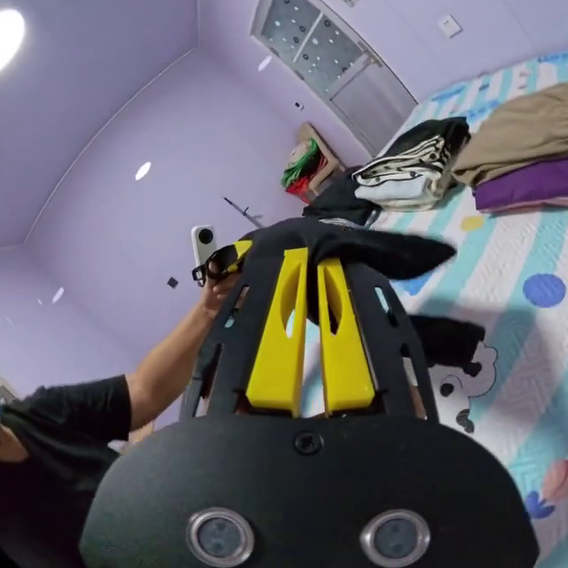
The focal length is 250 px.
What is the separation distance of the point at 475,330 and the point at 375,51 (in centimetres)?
184.8

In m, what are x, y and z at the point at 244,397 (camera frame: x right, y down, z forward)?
(-0.012, 0.032, 0.067)

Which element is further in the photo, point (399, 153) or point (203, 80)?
point (203, 80)

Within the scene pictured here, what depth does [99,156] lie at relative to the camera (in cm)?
241.0

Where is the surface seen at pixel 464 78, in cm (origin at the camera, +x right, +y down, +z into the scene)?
(102.4, -116.9, 85.6)

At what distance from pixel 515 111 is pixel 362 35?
59.23 inches

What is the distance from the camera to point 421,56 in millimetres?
934

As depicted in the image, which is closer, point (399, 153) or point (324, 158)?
point (399, 153)

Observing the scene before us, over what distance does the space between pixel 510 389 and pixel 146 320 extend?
3.398 metres

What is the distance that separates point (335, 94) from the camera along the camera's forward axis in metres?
1.802

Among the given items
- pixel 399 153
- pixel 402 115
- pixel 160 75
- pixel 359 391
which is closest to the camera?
pixel 359 391

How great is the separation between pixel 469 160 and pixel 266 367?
1.993 feet

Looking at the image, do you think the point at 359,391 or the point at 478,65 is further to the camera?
the point at 478,65

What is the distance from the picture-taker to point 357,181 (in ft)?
2.674

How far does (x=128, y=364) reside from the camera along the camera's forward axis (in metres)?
2.851

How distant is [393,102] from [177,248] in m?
2.721

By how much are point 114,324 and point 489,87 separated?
161.25 inches

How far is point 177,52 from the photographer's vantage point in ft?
7.088

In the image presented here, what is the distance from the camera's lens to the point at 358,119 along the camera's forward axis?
6.291 ft

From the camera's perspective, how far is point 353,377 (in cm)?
6.7

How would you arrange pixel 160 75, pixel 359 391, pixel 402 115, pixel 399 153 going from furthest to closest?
pixel 160 75
pixel 402 115
pixel 399 153
pixel 359 391

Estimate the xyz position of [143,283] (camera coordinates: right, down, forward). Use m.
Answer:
(-1.737, 0.026, 2.837)

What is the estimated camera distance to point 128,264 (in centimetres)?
275.7
